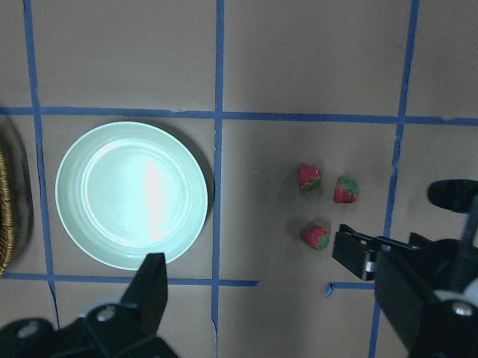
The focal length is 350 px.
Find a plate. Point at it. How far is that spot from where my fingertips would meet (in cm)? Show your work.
Where the fingertips would meet: at (270, 262), depth: about 15.9 cm
Plate: at (131, 192), depth: about 47.2 cm
Ahead = object depth - fingertip depth = 47.2 - 15.9 = 31.3 cm
Right of the fingertips: about -16.5 cm
Down from the fingertips: about -1.9 cm
Straight-line distance = sqrt(ahead^2 + right^2 + down^2) = sqrt(31.3^2 + (-16.5)^2 + (-1.9)^2) = 35.4 cm
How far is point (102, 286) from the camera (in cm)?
50.4
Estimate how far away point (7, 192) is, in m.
0.451
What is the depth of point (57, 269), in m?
0.499
